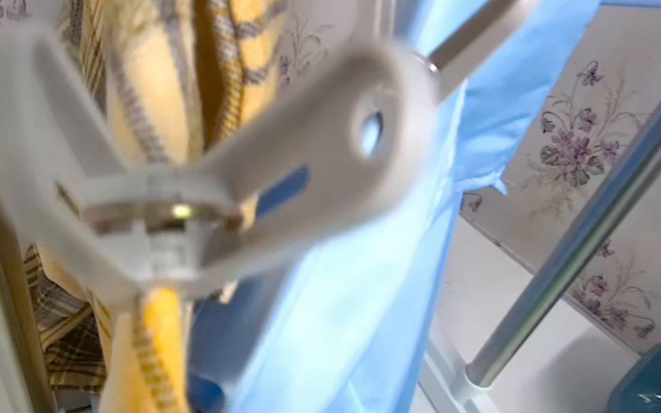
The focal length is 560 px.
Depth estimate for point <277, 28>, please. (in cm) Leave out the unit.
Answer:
11
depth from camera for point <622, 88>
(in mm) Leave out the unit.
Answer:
700
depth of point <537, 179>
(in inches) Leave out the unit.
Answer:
31
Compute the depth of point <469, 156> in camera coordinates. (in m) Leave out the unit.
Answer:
0.23
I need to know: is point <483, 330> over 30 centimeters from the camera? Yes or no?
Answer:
yes
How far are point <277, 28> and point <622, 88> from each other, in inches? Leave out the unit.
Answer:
26
